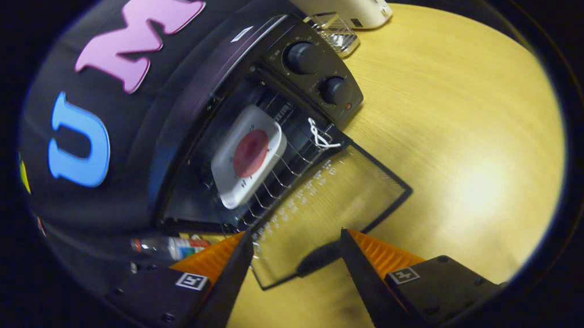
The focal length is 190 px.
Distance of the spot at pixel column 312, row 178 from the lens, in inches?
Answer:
10.8 inches
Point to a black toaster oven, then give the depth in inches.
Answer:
column 209, row 117, 5.6 inches
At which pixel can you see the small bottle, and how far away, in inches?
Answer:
column 170, row 246, 11.2 inches
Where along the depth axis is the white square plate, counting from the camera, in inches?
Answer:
11.7 inches
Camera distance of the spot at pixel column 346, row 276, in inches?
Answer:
8.0 inches
